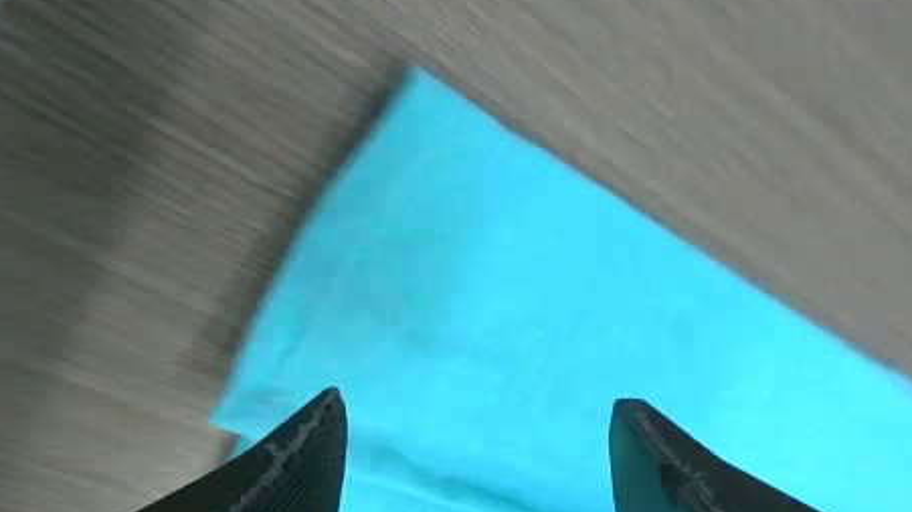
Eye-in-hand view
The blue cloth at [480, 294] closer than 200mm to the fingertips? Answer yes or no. Yes
